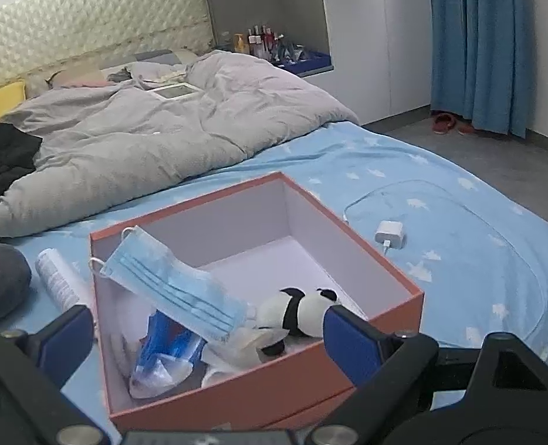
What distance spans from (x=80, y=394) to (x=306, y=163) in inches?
25.18

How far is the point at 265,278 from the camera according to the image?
2.034 ft

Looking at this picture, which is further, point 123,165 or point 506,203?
point 123,165

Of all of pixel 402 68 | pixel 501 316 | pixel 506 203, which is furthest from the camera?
pixel 402 68

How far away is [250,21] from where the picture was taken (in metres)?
2.103

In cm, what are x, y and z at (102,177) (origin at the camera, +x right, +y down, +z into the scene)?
(-33.4, -8.8, 80.6)

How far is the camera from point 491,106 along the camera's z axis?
2038 millimetres

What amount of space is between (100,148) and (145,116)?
246mm

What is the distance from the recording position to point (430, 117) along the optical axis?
241.6cm

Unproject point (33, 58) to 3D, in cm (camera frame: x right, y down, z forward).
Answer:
(-109.4, -76.6, 168.9)

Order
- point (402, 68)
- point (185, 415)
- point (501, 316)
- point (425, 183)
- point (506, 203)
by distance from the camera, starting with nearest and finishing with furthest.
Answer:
point (185, 415)
point (501, 316)
point (506, 203)
point (425, 183)
point (402, 68)

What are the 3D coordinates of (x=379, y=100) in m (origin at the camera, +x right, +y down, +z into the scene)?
(0.570, -0.636, 2.207)

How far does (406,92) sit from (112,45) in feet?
5.137

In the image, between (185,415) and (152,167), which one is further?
(152,167)

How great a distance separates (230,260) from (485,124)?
77.41 inches

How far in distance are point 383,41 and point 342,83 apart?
1.087 feet

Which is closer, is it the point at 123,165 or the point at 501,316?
the point at 501,316

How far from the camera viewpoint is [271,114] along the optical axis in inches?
42.30

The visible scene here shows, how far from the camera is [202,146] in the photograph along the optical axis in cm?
90.4

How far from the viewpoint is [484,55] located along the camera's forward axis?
75.34 inches

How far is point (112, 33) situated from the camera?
1.807 meters

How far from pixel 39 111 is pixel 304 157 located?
78.5 centimetres

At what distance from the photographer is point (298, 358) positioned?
1.152 feet
